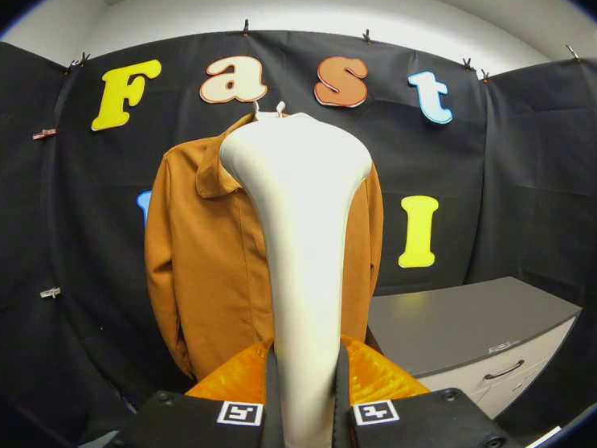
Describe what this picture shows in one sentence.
A gripper with orange fingers holds a long white object with a broad rounded top in front of a hanging brown jacket, with colourful letters on a black cloth backdrop and a grey-topped cabinet to the right.
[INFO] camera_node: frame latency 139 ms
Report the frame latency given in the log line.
The frame latency is 139 ms.
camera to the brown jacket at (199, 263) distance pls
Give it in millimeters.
426 millimetres
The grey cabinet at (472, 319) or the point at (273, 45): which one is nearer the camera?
the grey cabinet at (472, 319)
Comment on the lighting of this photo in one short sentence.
The scene is evenly and fairly brightly lit.
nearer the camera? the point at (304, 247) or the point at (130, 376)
the point at (304, 247)
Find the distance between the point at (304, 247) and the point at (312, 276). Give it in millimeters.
15 millimetres
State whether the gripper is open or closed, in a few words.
Closed around a white object.
